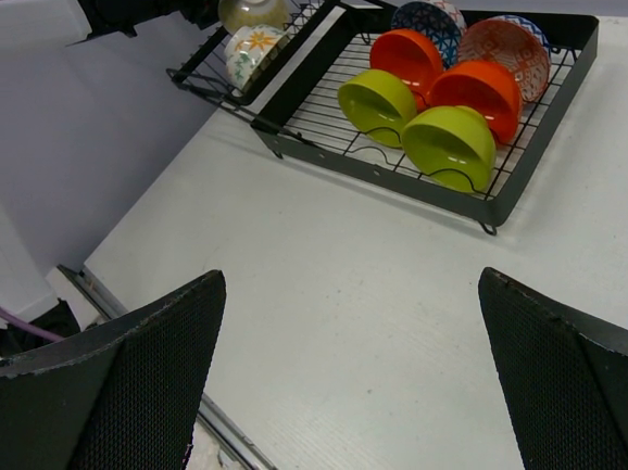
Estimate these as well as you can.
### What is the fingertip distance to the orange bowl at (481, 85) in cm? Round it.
37 centimetres

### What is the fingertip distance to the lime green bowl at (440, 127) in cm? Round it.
31 centimetres

